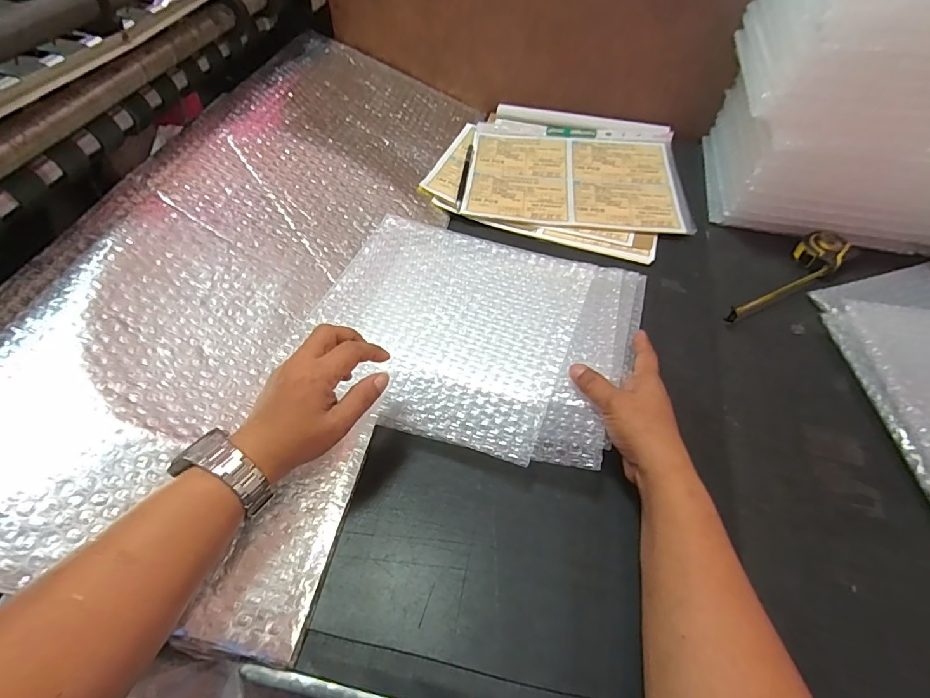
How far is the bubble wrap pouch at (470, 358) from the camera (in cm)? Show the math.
Edge pixels: (319, 301), (622, 376)
Real span across the line of sight ≈ 31.0 cm
Span in pixels = sqrt((622 - 319)^2 + (376 - 301)^2) = 312 px
Focal length ≈ 470 px
Depth = focal length * real span / span in pixels = 470 * 31.0 / 312 = 46.7 cm
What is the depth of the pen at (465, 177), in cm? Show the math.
Edge pixels: (471, 144), (457, 211)
Real span across the line of sight ≈ 10.2 cm
Span in pixels = sqrt((471 - 457)^2 + (211 - 144)^2) = 68 px
Depth = focal length * real span / span in pixels = 470 * 10.2 / 68 = 70.5 cm
